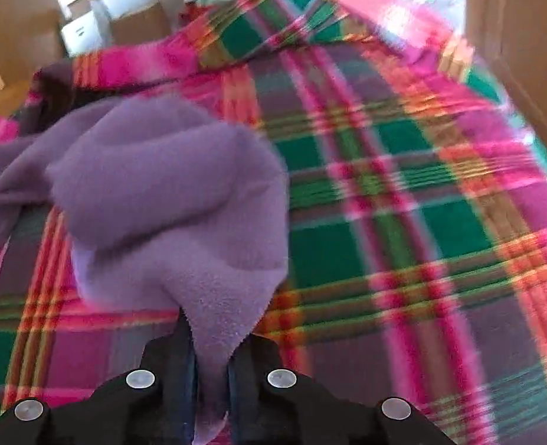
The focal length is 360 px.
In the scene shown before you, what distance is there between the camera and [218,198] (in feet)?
0.558

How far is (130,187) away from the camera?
155 millimetres

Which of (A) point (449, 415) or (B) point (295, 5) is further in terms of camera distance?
(B) point (295, 5)

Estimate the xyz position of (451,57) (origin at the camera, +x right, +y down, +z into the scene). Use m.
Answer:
(0.163, -0.141, 0.271)

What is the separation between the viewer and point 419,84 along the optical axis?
0.273 m

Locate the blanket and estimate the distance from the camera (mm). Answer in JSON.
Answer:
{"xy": [424, 232], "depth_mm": 185}

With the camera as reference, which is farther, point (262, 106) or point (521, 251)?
point (262, 106)

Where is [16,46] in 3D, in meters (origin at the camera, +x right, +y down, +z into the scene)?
(-0.800, -0.568, 0.850)

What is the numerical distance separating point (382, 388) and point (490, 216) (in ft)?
0.380

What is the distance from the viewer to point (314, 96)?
0.278m

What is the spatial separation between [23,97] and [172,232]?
43.3cm

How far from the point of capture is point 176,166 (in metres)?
0.166

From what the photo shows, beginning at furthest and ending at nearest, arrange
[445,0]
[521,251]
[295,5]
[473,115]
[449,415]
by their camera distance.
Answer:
1. [445,0]
2. [295,5]
3. [473,115]
4. [521,251]
5. [449,415]

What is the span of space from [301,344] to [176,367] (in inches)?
3.30

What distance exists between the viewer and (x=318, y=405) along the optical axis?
7.1cm

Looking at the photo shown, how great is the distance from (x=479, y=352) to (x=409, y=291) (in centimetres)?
4.7

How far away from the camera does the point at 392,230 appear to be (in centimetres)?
18.8

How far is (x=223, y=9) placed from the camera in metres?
0.308

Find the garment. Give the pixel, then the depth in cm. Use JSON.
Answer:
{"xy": [170, 191], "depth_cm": 16.2}
